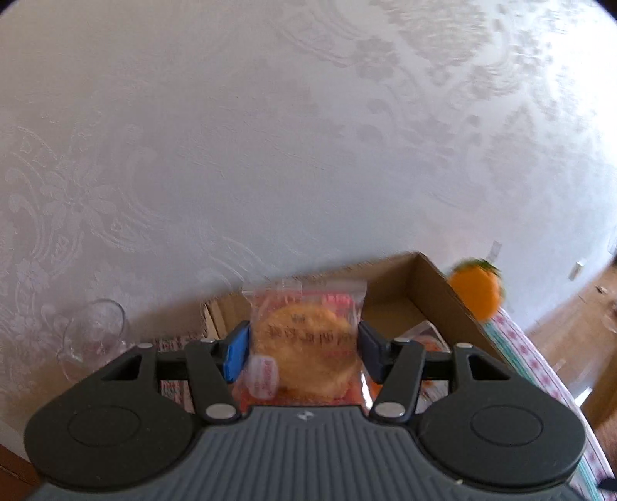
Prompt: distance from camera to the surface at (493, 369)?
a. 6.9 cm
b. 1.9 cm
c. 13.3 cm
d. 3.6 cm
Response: a. 6.9 cm

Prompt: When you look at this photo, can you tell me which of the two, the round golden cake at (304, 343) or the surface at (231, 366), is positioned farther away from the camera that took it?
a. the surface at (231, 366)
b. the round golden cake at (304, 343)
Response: b. the round golden cake at (304, 343)

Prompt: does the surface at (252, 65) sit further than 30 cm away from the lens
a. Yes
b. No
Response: b. No

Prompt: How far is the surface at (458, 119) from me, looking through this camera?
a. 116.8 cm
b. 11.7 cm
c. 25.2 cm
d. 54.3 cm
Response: c. 25.2 cm

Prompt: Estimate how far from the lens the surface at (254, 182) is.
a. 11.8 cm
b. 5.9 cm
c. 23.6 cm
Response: c. 23.6 cm

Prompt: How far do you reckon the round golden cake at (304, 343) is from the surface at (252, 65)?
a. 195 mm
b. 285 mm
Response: a. 195 mm

